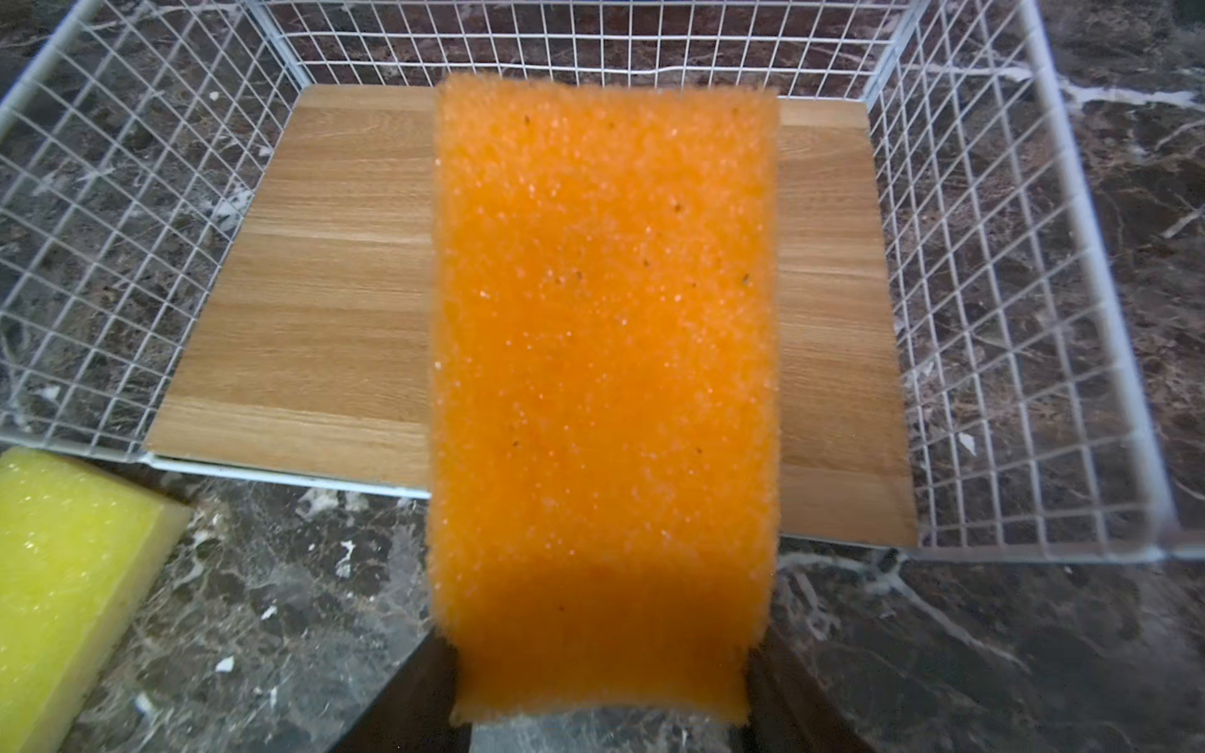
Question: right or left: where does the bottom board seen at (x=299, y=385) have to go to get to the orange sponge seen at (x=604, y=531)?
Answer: right

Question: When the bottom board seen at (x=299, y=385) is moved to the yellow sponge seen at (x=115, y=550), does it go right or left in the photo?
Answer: left

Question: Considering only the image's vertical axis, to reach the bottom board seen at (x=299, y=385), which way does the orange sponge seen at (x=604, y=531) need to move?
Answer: up

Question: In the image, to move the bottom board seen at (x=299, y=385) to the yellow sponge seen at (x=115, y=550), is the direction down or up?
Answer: down

